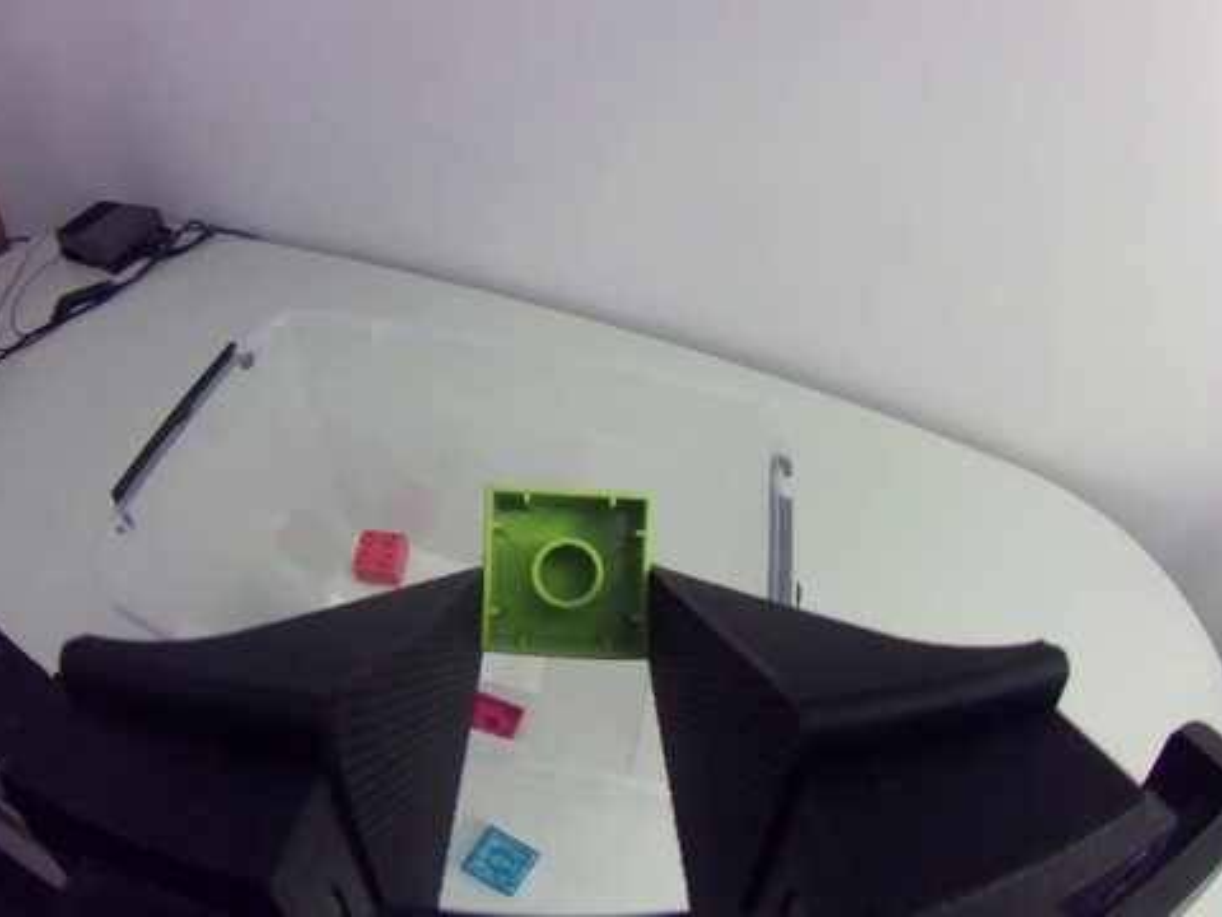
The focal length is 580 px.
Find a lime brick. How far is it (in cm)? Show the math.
Location: (566, 574)
Endpoints: (561, 655), (570, 490)
Apparent size = √((570 − 561)² + (655 − 490)²) = 165 px
Real size ≈ 3.0 cm
Distance = focal length × real size ÷ apparent size = 580 × 3.0 ÷ 165 = 10.5 cm
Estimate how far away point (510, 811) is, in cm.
28.0
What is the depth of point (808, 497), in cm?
45.0
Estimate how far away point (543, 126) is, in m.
0.477
